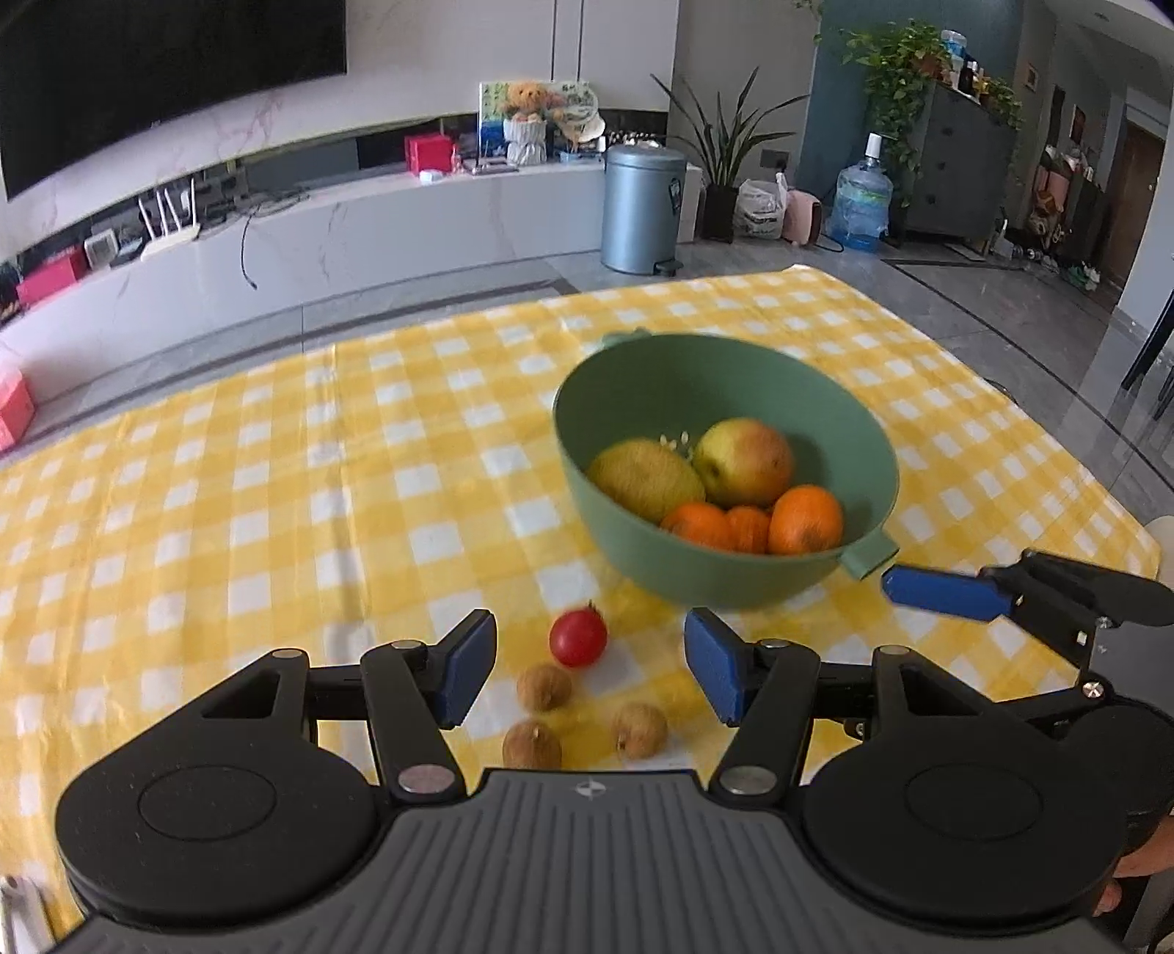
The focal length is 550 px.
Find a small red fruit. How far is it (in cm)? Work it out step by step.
Location: (580, 630)
Opposite edges: (549, 648), (606, 629)
Span in pixels = sqrt((606 - 549)^2 + (648 - 629)^2) = 60 px
Actual span: about 2.9 cm
Depth = focal length * actual span / span in pixels = 550 * 2.9 / 60 = 26.6 cm
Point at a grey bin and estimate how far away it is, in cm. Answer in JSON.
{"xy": [646, 177], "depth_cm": 143.1}
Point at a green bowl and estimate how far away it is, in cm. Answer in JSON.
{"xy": [650, 385], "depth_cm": 36.3}
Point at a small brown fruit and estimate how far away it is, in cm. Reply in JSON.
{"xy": [527, 746], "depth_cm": 21.5}
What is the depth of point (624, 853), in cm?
4.9
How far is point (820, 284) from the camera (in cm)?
66.4
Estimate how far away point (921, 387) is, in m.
0.494
